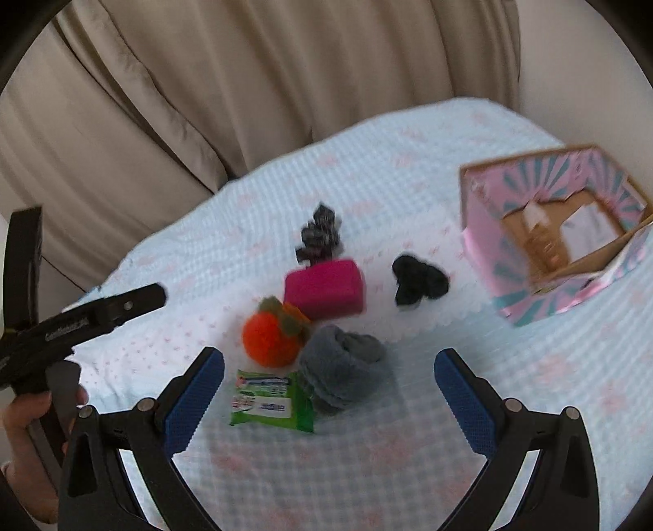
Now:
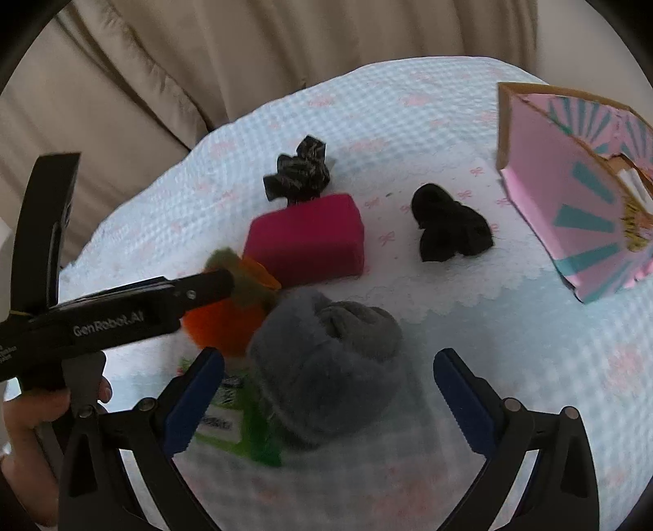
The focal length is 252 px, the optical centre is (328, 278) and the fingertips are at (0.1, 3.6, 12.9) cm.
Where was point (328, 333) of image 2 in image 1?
[342, 349]
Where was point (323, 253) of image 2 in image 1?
[337, 301]
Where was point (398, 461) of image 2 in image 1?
[384, 425]
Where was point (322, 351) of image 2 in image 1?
[340, 358]
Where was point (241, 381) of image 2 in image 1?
[289, 380]
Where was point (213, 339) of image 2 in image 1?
[269, 356]
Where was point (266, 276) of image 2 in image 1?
[300, 315]
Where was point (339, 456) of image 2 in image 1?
[349, 423]
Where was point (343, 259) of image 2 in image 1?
[348, 304]
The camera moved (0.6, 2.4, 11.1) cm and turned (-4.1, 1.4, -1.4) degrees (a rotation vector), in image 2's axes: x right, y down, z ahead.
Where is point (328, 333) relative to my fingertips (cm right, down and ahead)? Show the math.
Match in image 1: (342, 349)
Lens distortion: small
Corrected for the turn = (342, 349) rotated by (4.1, -1.4, 1.4) degrees = (334, 330)
Parallax in x = 334 - 328 = 6 px, too small to triangulate
Depth ≈ 11.9 cm
Right of the camera = (x - centre x) · depth / focal length = (328 - 328) · 11.9 / 252 = 0.0 cm
Down from the camera = (y - centre y) · depth / focal length = (333 - 278) · 11.9 / 252 = 2.6 cm
Offset = (right, down, depth) - fingertips = (0.0, 2.6, 11.9) - (0.1, 3.6, 12.9) = (-0.1, -1.0, -1.0) cm
If I closed now, would that point be between the fingertips? maybe
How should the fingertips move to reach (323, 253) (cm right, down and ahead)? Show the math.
Match in image 1: (337, 301)
Lens distortion: small
Corrected for the turn = (337, 301) rotated by (4.1, -1.4, 1.4) degrees = (330, 283)
Parallax in y = 283 - 253 = 30 px
Pixels from centre = 283 - 278 = 5 px
Depth = (focal length · move down - pixels from centre · move ahead) / parallax = (252 · 2.4 - 5 · 11.1) / 30 = (604.8 - 55.5) / 30 = 549.3 / 30 = 18.3 cm
Right of the camera = (x - centre x) · depth / focal length = (323 - 328) · 18.3 / 252 = -0.4 cm
Down from the camera = (y - centre y) · depth / focal length = (253 - 278) · 18.3 / 252 = -1.8 cm
Offset = (right, down, depth) - fingertips = (-0.4, -1.8, 18.3) - (0.1, 3.6, 12.9) = (-0.5, -5.4, 5.4) cm
If I closed now, would that point be between the fingertips? no
